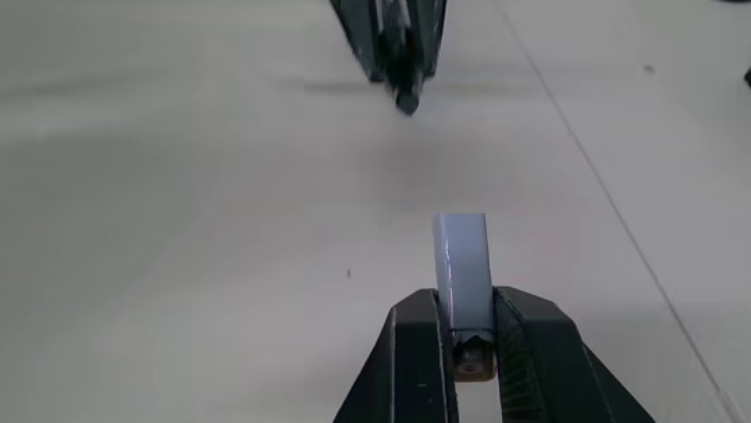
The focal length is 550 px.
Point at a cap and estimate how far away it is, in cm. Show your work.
Location: (459, 273)
Edge pixels: (457, 213), (475, 382)
Size in the image = √((475 − 457)² + (382 − 213)²) = 170 px
Real size ≈ 3.1 cm
Distance = focal length × real size / size in the image = 550 × 3.1 / 170 = 10.0 cm
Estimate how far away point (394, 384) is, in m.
0.069
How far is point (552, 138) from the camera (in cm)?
31.0
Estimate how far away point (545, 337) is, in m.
0.074
